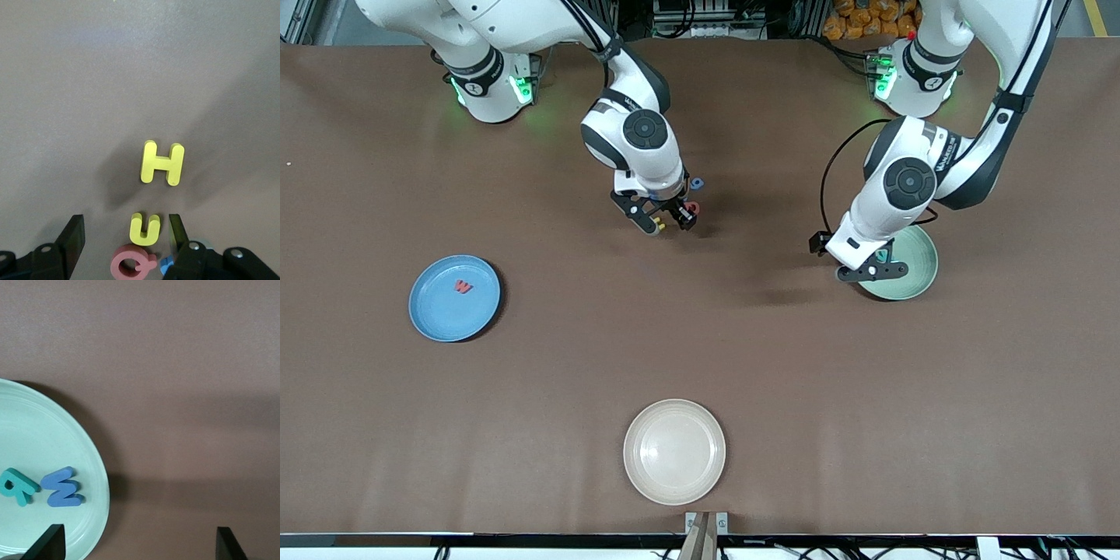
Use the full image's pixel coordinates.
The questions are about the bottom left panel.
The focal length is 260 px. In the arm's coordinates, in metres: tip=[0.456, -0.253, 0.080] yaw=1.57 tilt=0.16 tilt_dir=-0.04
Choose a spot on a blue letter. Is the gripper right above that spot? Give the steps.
Blue letter: at (63, 489)
Where the gripper would land: (147, 483)
Gap right in the image ~ -0.078 m
Gap up in the image ~ 0.000 m
Image right, in the arm's axes = (cos(yaw), sin(yaw)) = (cos(1.57), sin(1.57)) = (0.001, 1.000)
Image up, in the arm's axes = (-sin(yaw), cos(yaw)) = (-1.000, 0.001)
Move = gap right * image right + gap up * image up = -0.078 * (0.001, 1.000) + 0.000 * (-1.000, 0.001) = (0.000, -0.078) m
Goal = tip + move = (0.456, -0.253) + (0.000, -0.078) = (0.456, -0.331) m
Distance to move = sqrt(0.000**2 + (-0.078)**2) = 0.078 m
Lined up (within 0.02 m)? 0.078 >= 0.02, so no
